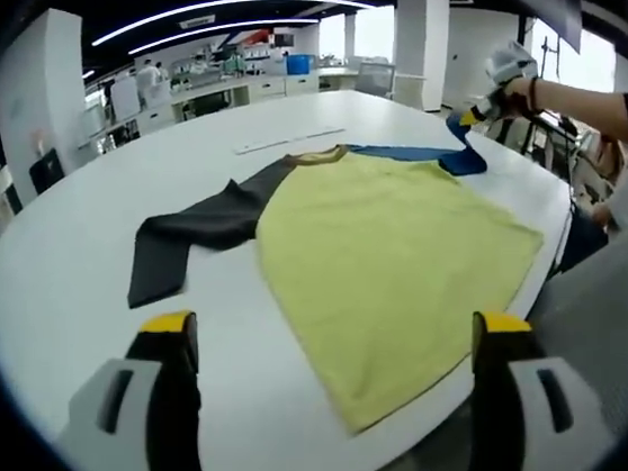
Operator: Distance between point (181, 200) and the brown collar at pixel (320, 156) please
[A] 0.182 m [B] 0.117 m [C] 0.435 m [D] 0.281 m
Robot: D
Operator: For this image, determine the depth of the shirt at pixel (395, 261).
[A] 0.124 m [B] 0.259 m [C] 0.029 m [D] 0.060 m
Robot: B
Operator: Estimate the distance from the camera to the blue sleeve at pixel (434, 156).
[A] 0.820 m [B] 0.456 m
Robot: B
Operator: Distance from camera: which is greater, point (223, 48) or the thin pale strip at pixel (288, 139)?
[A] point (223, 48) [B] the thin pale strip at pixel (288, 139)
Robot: A
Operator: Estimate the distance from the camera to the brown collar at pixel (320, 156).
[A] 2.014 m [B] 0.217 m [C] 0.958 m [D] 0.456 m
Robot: D
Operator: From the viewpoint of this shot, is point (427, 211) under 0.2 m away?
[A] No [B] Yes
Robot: A
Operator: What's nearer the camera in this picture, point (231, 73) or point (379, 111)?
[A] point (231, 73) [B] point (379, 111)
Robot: B
